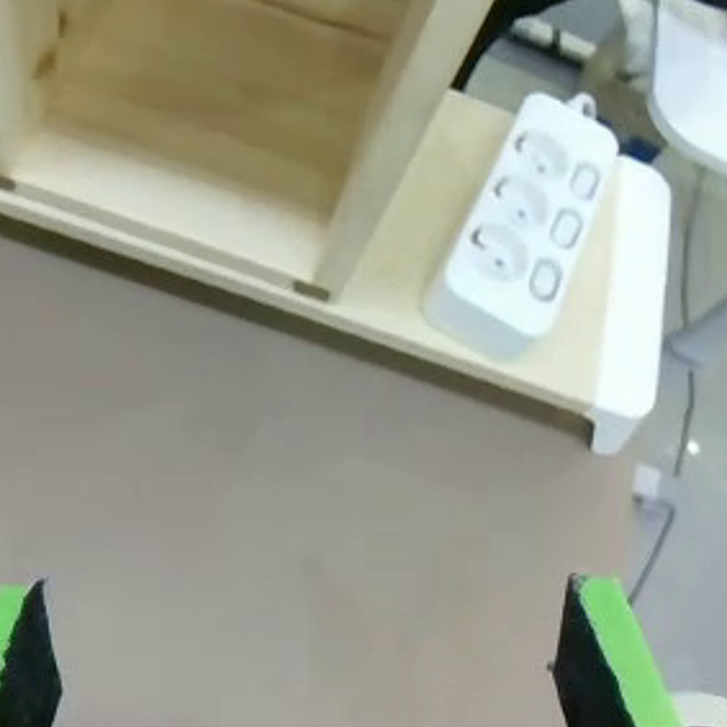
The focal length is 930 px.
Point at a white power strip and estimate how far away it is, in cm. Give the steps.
Position in the image: (502, 281)
Edges: (478, 196), (582, 248)
Size in pixels = √((582 - 478)² + (248 - 196)²) = 116 px
Physical size ≈ 6.9 cm
Depth = focal length · physical size / size in pixels = 930 · 6.9 / 116 = 55.3 cm
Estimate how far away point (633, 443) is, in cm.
58.7
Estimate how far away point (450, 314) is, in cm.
51.9
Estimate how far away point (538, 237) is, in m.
0.527
